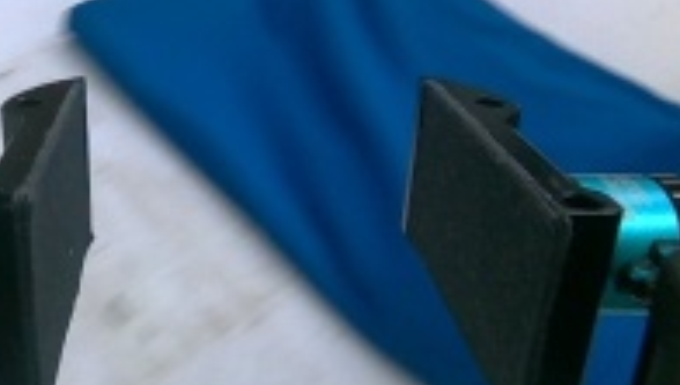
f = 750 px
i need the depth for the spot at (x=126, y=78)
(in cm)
around 25.6 cm

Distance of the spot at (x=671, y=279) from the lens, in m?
around 0.078 m

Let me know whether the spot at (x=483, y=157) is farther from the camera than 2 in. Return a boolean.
true

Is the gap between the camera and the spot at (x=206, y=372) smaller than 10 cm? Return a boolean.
false

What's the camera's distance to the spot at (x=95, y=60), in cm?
around 26.5 cm

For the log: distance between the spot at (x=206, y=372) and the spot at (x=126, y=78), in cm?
around 11.2 cm

